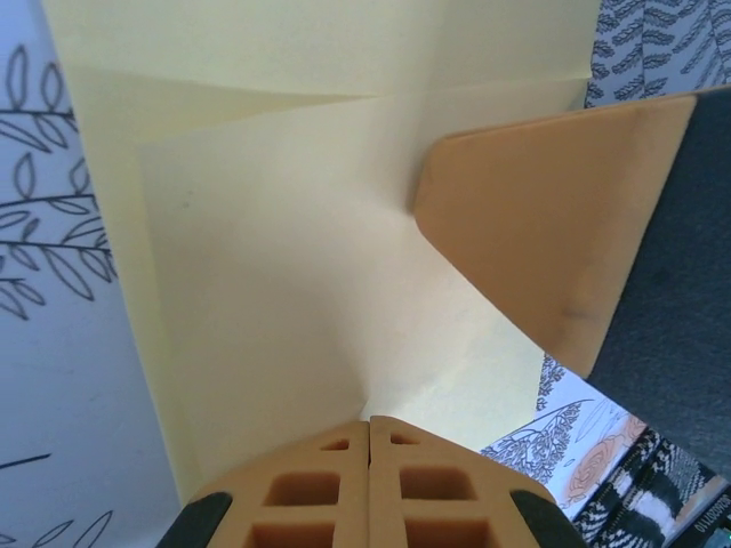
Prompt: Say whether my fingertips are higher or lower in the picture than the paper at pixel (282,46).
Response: In the picture, the fingertips appear lower than the paper at pixel (282,46).

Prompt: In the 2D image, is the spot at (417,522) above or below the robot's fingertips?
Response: In the 2D image, the spot at (417,522) is below the robot's fingertips.

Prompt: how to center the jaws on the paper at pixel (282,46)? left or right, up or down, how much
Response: The move is 1.3 centimetres left and 7.4 centimetres up.

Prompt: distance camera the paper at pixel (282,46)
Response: Depth: 6.2 centimetres.

